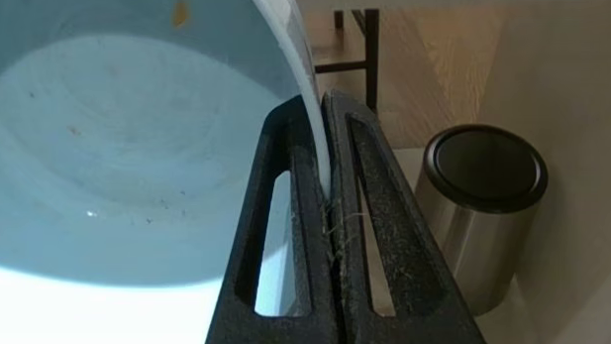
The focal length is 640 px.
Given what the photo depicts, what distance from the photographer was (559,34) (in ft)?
3.454

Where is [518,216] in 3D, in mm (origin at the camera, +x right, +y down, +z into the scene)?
(340, 72, 1052)

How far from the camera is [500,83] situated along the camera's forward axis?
51.07 inches

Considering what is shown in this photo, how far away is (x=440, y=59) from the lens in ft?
6.032

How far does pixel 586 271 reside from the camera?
40.94 inches

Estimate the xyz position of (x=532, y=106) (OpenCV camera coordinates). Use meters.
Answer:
(0.404, -0.118, 1.166)

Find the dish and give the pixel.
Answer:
(7, 77)

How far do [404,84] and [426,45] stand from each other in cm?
20.3

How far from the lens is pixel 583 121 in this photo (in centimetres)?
100.2

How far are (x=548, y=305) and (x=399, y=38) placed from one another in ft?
3.220

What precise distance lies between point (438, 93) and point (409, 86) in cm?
7.9

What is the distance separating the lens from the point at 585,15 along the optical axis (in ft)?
3.194

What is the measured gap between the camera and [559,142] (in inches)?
42.59

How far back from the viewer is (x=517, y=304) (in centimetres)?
127.3
